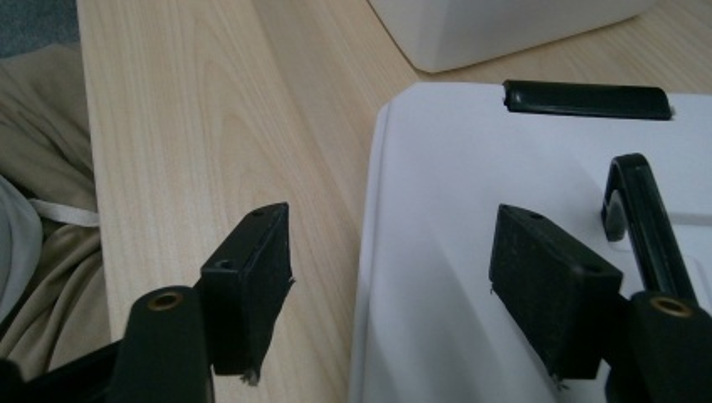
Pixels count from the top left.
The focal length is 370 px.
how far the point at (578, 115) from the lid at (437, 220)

8.2cm

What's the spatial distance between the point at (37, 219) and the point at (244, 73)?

19.8cm

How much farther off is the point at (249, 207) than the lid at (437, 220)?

3.5cm

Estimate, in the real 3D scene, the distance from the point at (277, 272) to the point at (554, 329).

6.1cm

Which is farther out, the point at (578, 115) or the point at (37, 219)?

The point at (37, 219)

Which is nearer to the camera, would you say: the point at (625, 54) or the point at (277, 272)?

The point at (277, 272)

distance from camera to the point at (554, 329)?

7.3cm

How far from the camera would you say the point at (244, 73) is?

20.5cm

